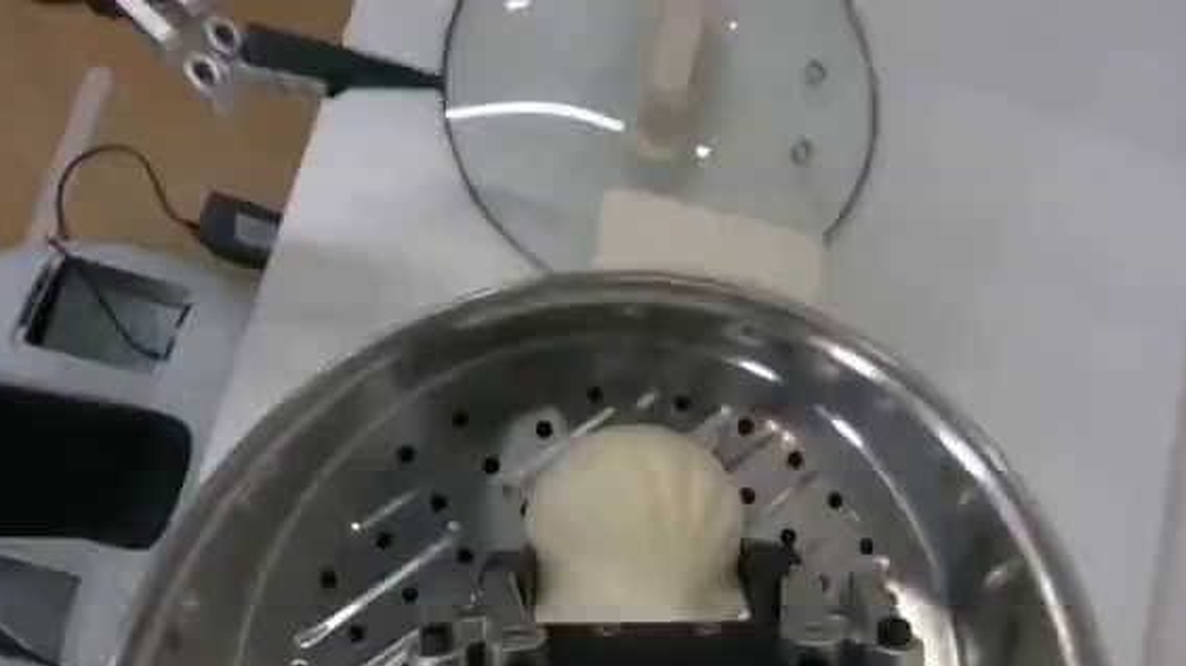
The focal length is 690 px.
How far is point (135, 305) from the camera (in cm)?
93.4
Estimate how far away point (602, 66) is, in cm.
44.2
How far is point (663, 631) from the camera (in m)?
0.134
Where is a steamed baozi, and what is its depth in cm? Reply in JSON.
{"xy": [629, 526], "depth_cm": 18.4}
